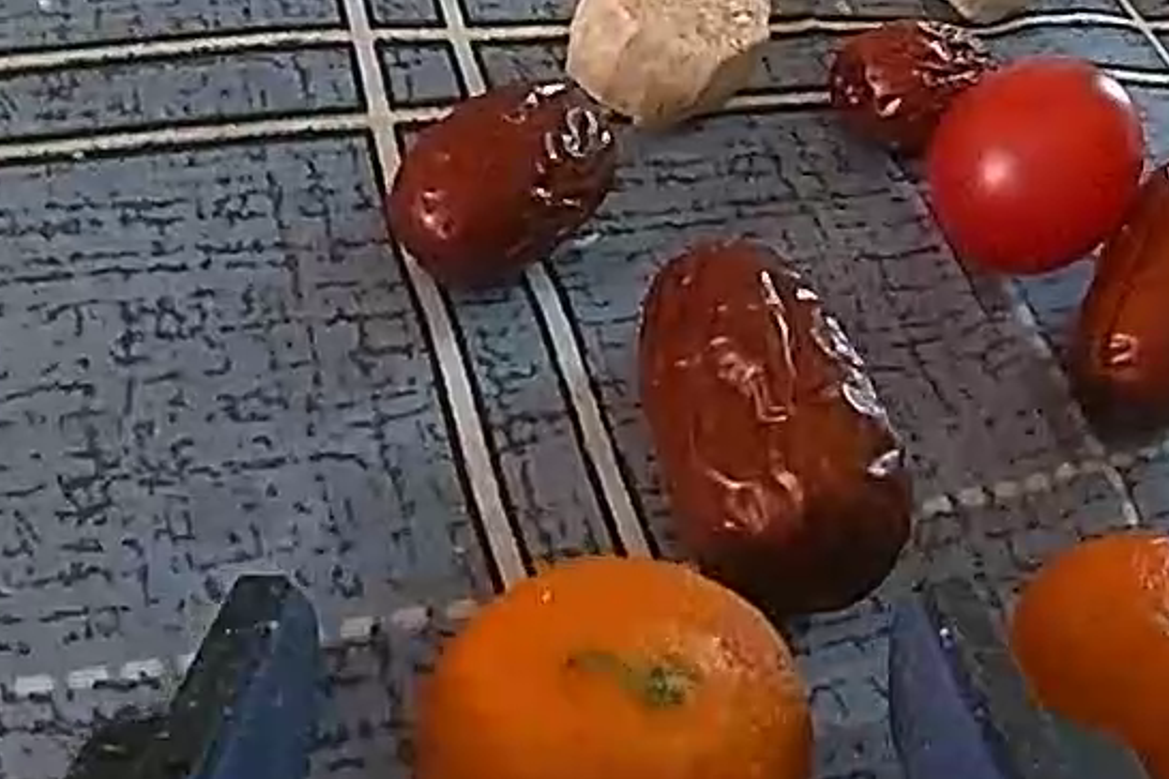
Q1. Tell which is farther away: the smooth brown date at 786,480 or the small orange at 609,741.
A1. the smooth brown date

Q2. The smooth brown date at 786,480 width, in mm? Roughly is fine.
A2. 23 millimetres

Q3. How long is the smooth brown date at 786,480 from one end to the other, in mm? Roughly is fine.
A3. 43 millimetres

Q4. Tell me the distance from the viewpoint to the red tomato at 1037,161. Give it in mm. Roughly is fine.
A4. 171 millimetres

